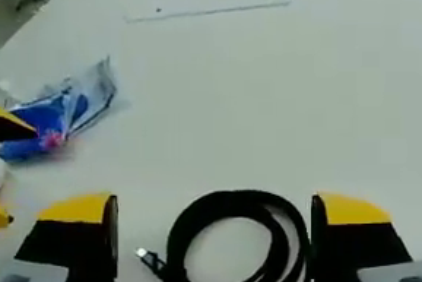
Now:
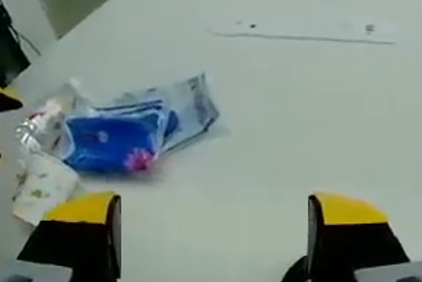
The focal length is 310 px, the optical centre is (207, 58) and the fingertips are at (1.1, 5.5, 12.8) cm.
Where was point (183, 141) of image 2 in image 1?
[89, 119]
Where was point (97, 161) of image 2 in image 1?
[18, 147]
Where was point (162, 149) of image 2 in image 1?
[71, 129]
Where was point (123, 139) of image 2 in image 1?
[39, 124]
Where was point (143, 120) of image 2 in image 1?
[53, 104]
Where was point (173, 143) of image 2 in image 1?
[80, 123]
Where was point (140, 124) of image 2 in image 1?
[52, 109]
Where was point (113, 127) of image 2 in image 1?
[32, 116]
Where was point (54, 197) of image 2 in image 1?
out of view
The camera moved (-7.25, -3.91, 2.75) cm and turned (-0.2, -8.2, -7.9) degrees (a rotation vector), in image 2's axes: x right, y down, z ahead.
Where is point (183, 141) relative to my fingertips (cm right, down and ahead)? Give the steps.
Match in image 1: (89, 119)
Lens distortion: too large to triangulate
Depth ≈ 34.7 cm
Right of the camera ≈ -2.7 cm
Down from the camera ≈ 9.5 cm
From the fingertips = (right, down, depth) - fingertips = (-2.7, 9.5, 34.7) - (1.1, 5.5, 12.8) = (-3.8, 4.0, 21.9) cm
Between the fingers? no
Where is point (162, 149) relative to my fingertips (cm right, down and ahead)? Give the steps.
Match in image 1: (71, 129)
Lens distortion: too large to triangulate
Depth ≈ 34.2 cm
Right of the camera ≈ -5.1 cm
Down from the camera ≈ 10.5 cm
From the fingertips = (right, down, depth) - fingertips = (-5.1, 10.5, 34.2) - (1.1, 5.5, 12.8) = (-6.2, 5.0, 21.4) cm
Between the fingers? no
